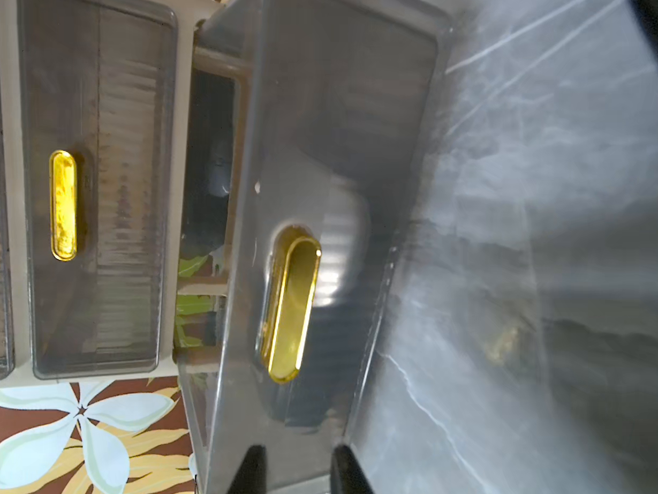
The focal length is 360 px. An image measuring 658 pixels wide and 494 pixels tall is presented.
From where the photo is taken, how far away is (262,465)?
8.7 cm

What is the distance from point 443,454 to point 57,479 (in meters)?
0.661

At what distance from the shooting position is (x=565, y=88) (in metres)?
0.101

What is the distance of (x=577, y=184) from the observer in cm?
9.7

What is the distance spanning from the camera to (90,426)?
1.759 feet

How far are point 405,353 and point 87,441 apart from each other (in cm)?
62.2

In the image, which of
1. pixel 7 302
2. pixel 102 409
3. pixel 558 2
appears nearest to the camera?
pixel 558 2

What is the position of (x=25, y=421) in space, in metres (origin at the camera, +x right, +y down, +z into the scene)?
(-0.462, 0.248, 0.495)

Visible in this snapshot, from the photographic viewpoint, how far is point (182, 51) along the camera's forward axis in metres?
0.199

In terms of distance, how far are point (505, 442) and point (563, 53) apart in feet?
0.330

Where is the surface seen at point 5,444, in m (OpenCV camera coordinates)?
(-0.484, 0.275, 0.482)

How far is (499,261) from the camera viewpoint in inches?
4.50

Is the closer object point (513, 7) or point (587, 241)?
point (587, 241)

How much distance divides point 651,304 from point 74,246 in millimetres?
242

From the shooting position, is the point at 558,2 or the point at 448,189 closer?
the point at 558,2

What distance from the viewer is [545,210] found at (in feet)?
0.339

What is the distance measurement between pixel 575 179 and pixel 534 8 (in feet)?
0.162

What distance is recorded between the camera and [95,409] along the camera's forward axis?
540 mm

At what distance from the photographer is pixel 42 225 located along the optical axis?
19.2 cm

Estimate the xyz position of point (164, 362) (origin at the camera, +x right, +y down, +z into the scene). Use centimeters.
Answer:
(-11.1, 7.2, 22.9)

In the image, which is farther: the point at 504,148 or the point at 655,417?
the point at 504,148

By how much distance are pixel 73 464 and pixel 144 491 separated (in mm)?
123

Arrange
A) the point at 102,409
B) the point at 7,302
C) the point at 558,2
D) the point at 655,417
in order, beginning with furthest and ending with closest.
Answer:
the point at 102,409 > the point at 7,302 > the point at 558,2 > the point at 655,417
